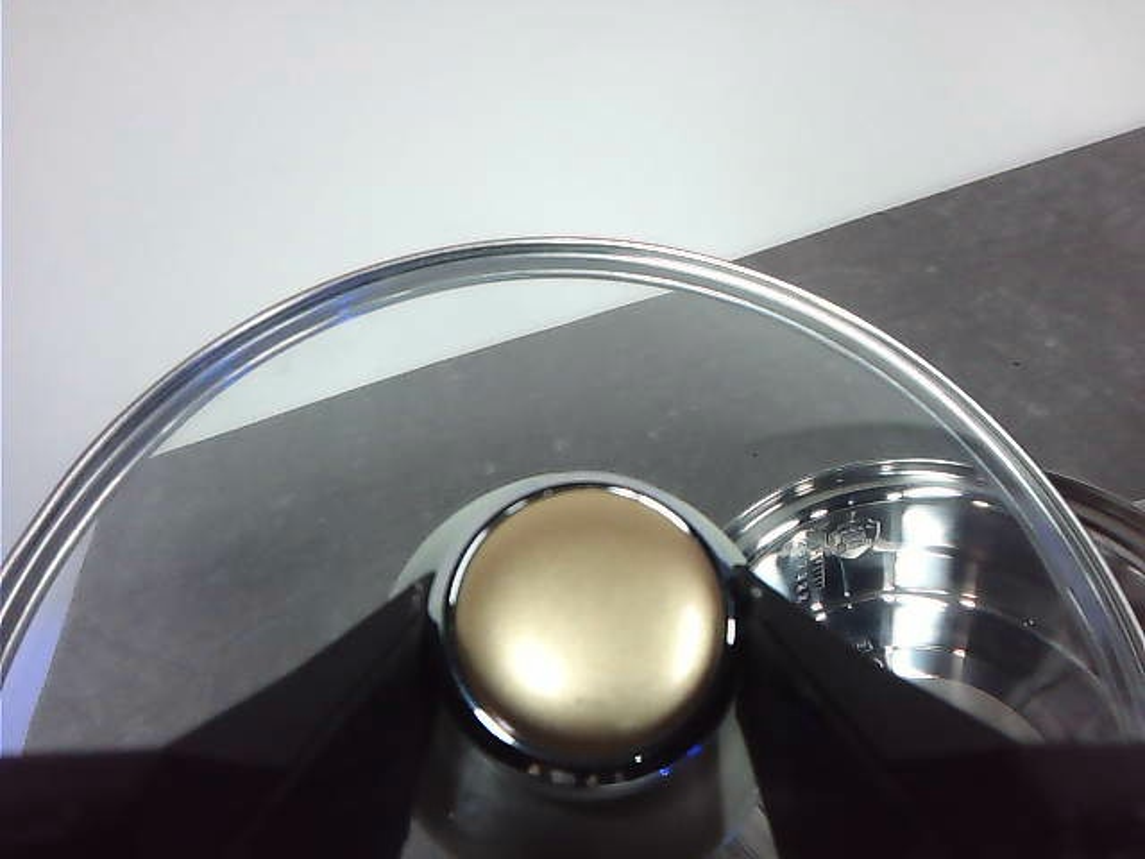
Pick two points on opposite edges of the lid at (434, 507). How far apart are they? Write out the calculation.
Actual size: about 18.5 cm
Endpoints: (40, 513), (1062, 499)
Size in the image = sqrt((1062 - 40)^2 + (513 - 499)^2) = 1022 px
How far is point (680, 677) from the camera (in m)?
0.103
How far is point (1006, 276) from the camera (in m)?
0.772
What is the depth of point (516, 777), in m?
0.106
